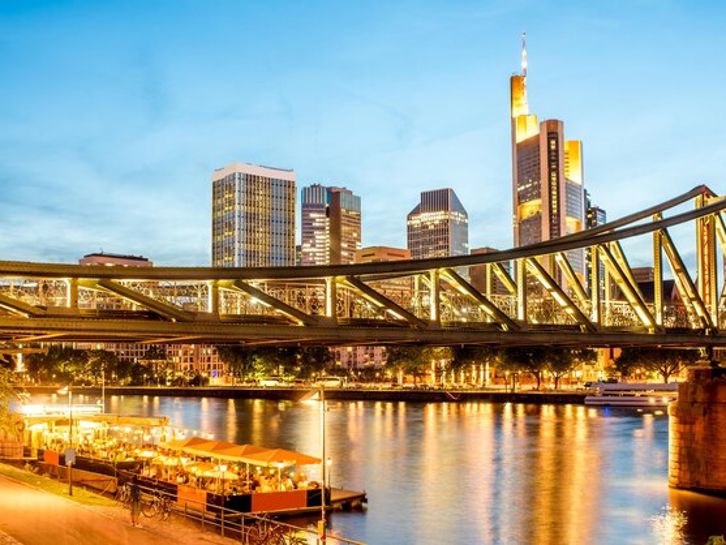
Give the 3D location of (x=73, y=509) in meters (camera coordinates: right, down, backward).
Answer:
(-10.05, 8.22, -33.90)

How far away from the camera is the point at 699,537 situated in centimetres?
3994

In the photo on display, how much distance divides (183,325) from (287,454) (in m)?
7.90

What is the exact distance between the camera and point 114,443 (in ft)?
192

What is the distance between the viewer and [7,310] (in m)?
43.9

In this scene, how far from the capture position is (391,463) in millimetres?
66985

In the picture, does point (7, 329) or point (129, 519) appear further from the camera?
point (7, 329)

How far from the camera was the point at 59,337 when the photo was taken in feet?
149

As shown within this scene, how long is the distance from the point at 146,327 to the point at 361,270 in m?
11.6

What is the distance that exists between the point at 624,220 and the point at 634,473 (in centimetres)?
1943

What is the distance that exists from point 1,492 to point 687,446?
33.6 m

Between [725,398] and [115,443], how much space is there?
3490 cm

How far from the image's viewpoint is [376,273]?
5000cm

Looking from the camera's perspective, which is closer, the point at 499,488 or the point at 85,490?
the point at 85,490

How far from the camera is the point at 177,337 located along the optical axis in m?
45.5

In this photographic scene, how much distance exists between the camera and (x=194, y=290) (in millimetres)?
50734

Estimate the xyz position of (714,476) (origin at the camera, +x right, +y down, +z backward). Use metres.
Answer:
(17.87, 10.36, -49.28)

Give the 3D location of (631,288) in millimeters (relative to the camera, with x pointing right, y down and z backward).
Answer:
(16812, 1021, -60825)

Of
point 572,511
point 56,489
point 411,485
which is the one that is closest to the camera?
point 56,489

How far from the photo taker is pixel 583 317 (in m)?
58.9

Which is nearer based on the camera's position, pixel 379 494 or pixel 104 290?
pixel 104 290

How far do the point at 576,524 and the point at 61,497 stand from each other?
74.1ft

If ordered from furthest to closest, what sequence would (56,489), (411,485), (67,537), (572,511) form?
(411,485), (572,511), (56,489), (67,537)
